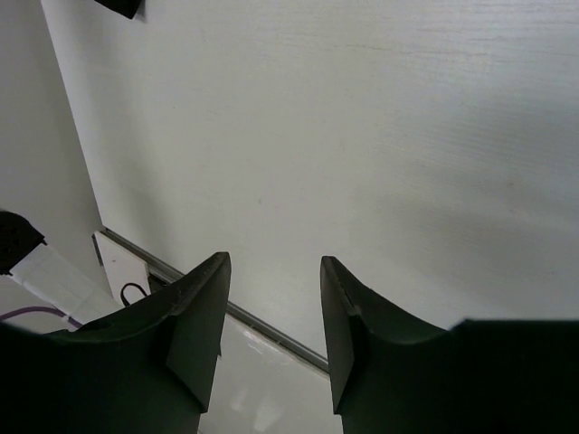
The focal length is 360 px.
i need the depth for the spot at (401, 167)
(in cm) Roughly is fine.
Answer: 31cm
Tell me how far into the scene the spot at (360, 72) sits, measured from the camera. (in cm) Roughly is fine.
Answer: 30cm
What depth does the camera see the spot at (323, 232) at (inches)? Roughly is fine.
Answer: 16in
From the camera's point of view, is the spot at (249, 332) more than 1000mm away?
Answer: no
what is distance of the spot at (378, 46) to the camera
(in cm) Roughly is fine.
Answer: 28cm
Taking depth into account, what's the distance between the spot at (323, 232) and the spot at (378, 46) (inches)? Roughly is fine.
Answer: 8in
